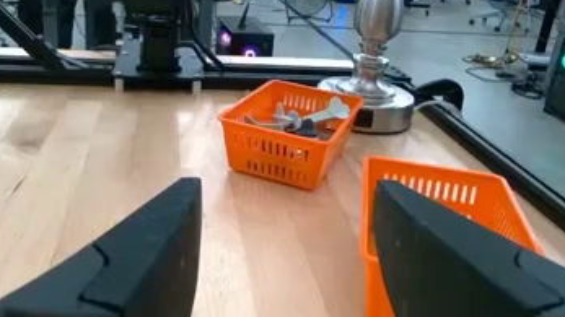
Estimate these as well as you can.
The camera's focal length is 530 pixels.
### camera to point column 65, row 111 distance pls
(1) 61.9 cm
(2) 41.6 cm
(1) 61.9 cm

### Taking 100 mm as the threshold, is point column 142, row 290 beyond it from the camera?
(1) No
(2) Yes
(1) No

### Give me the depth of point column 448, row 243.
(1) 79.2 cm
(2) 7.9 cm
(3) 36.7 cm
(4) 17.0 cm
(2) 7.9 cm

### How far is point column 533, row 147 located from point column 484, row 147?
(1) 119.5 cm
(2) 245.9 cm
(2) 245.9 cm

